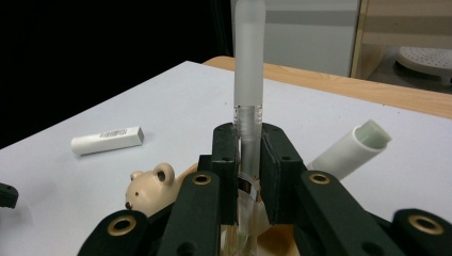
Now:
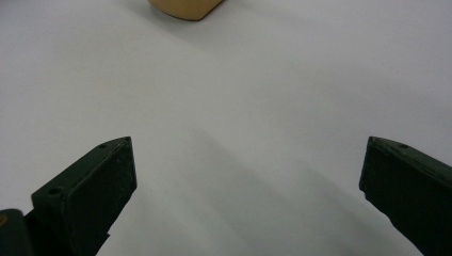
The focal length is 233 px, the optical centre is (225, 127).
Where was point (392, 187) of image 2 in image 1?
on the gripper
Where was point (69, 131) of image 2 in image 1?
out of view
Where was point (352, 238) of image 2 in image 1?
out of view
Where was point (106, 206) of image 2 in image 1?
on the gripper
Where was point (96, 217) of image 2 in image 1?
on the gripper
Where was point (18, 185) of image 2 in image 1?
out of view
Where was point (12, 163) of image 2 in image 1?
out of view
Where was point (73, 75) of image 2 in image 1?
out of view
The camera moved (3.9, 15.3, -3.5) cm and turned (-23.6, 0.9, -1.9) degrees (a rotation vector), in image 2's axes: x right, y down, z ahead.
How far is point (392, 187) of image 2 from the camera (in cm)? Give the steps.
Match in image 1: it moves with the camera, so can't triangulate
Estimated depth ~ 7.4 cm
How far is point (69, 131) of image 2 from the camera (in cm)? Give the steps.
Match in image 1: out of view, so can't triangulate
Estimated depth ~ 16.1 cm
